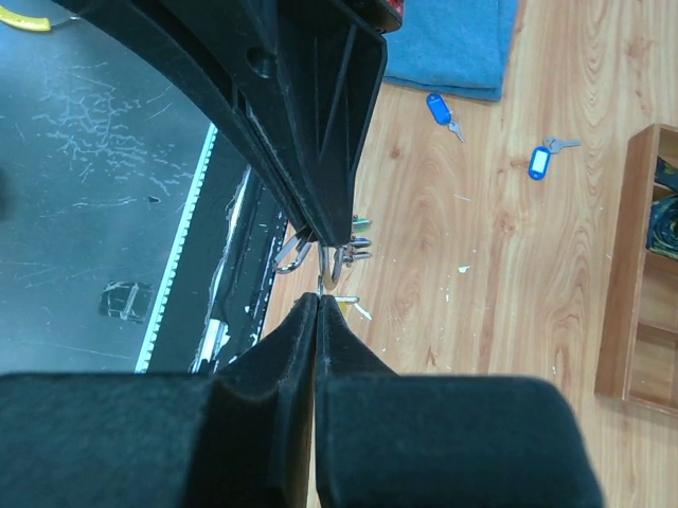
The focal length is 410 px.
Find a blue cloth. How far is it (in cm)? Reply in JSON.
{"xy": [449, 42], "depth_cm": 55.6}
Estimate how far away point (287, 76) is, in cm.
11.4
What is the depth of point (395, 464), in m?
0.029
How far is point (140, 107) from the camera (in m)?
0.542
